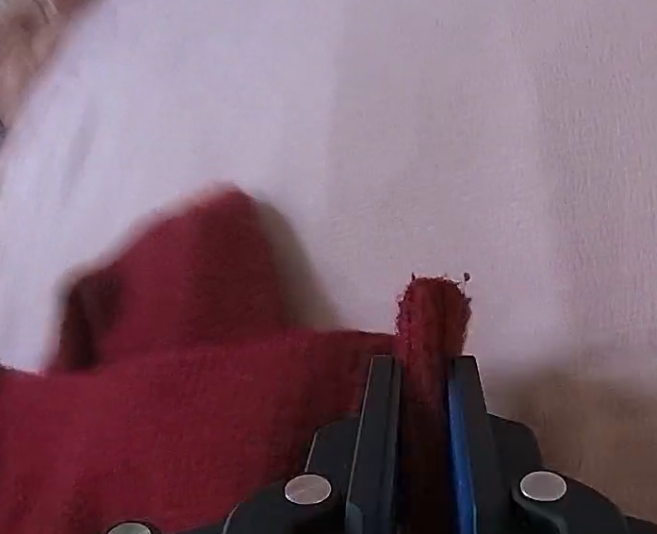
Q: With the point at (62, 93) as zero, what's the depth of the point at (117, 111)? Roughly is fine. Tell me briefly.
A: Roughly -18cm.
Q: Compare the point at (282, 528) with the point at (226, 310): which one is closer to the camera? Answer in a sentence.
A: I'd say the point at (282, 528).
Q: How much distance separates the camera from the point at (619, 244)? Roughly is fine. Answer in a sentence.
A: Its depth is about 14cm.
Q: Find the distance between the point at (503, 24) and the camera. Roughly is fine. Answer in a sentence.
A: It's 20cm away.
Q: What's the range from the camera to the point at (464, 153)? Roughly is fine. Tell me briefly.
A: 19cm, roughly.
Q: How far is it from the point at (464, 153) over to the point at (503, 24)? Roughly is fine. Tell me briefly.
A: Roughly 6cm.
